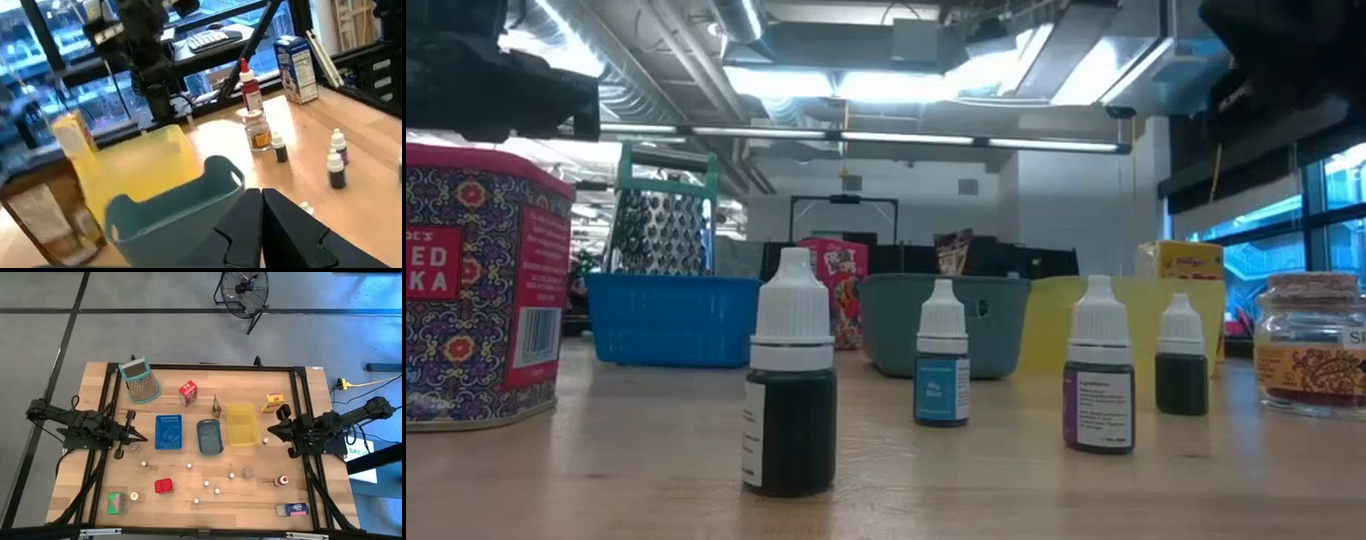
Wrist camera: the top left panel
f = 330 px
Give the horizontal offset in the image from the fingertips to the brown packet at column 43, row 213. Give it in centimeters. Looks like 21.6 centimeters left.
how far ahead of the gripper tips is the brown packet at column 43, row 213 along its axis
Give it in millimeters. 216 millimeters.
